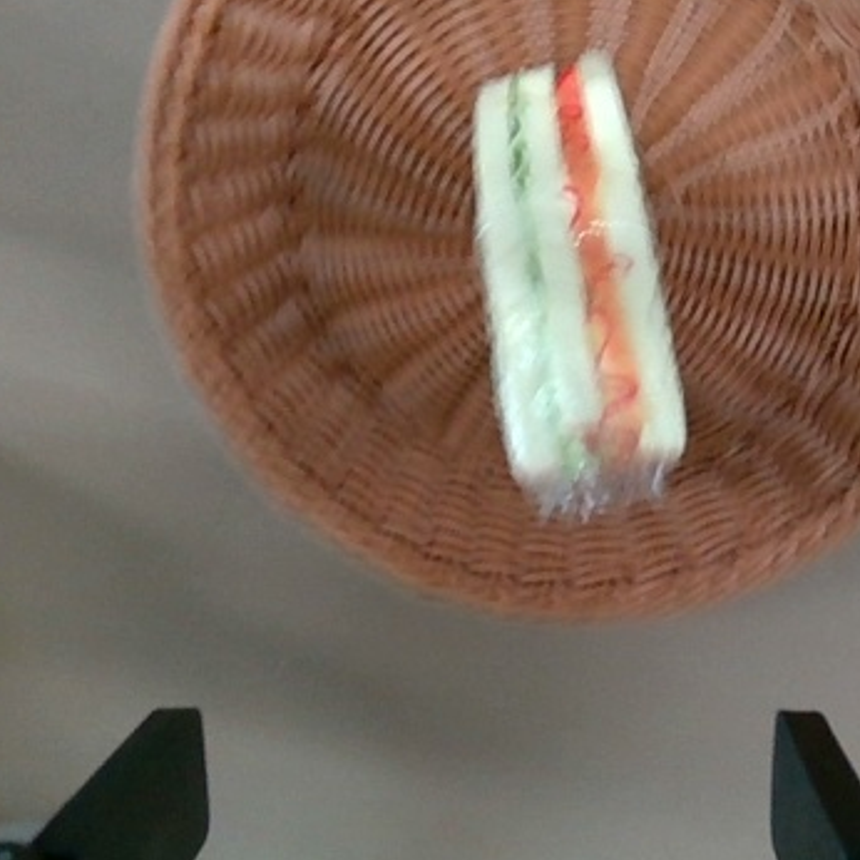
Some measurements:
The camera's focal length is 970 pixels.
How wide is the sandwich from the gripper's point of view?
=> 52 millimetres
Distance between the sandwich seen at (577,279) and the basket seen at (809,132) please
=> 118 millimetres
